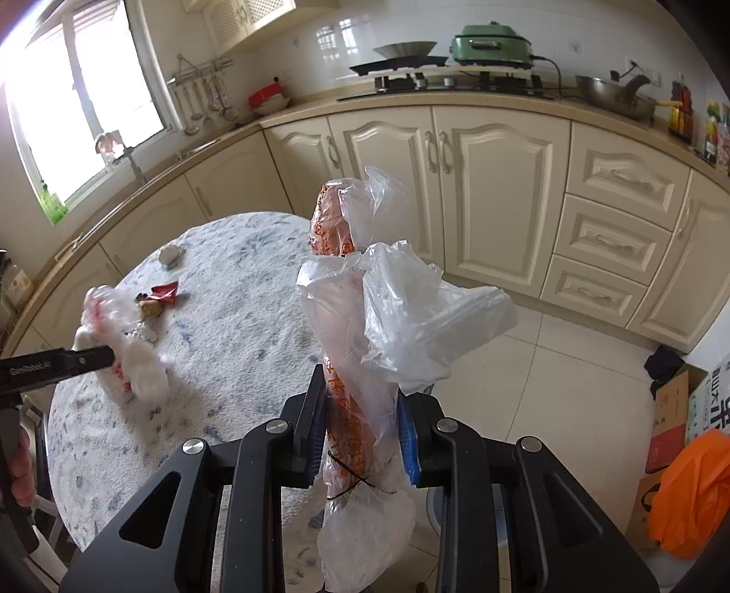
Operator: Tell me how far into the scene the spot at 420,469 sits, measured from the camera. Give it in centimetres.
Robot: 6.3 cm
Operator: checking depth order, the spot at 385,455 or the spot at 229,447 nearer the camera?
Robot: the spot at 229,447
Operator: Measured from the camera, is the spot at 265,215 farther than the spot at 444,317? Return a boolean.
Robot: true
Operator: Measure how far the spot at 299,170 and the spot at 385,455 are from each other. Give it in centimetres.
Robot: 124.2 cm
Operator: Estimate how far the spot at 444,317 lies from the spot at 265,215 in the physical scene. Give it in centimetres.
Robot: 38.8 cm
